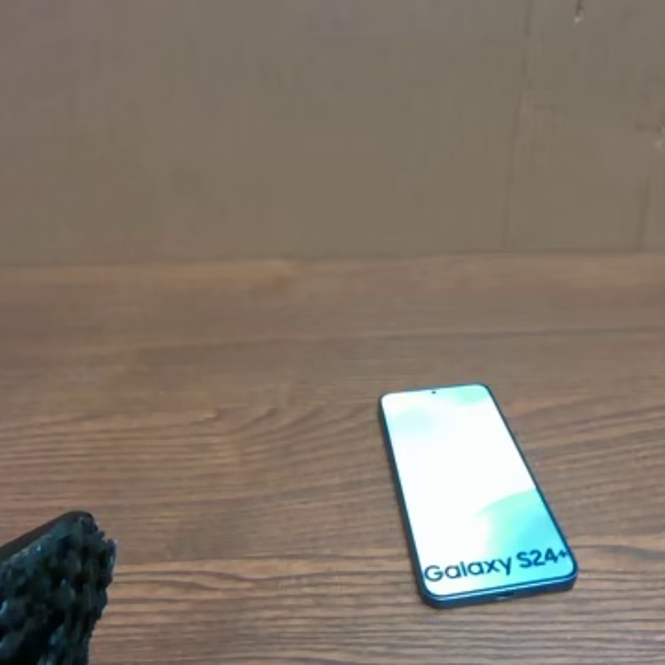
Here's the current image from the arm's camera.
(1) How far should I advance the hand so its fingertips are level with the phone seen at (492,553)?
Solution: ~5.6 in
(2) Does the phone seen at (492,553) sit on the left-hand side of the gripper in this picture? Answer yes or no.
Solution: no
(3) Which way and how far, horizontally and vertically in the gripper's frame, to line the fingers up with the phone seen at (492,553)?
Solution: right by 1.8 in and down by 5.9 in
